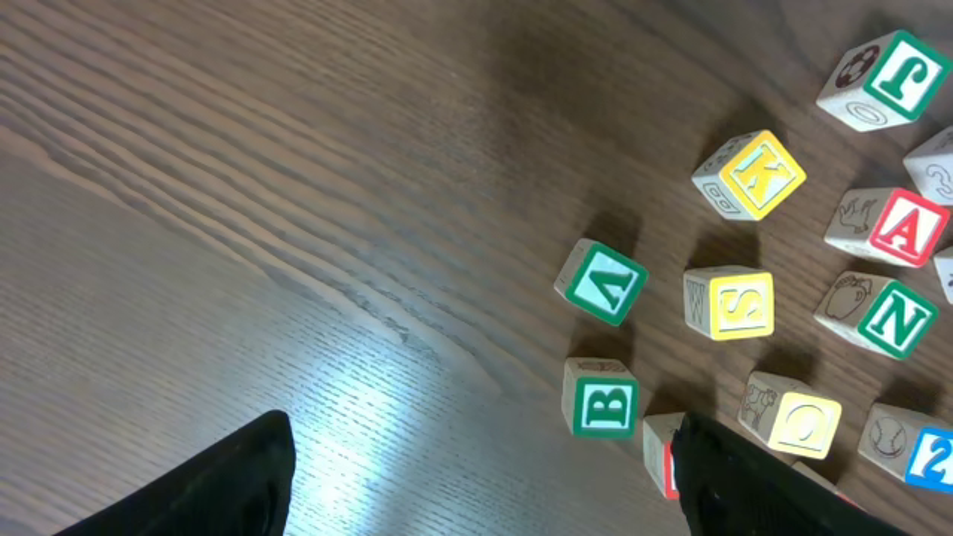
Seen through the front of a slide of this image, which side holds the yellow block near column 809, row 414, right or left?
Right.
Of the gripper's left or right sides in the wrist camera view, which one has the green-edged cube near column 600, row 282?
Right.
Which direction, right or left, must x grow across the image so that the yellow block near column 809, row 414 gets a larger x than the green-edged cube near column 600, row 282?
Right.
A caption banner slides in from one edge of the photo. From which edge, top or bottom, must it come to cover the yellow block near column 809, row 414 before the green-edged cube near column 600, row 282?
Bottom.
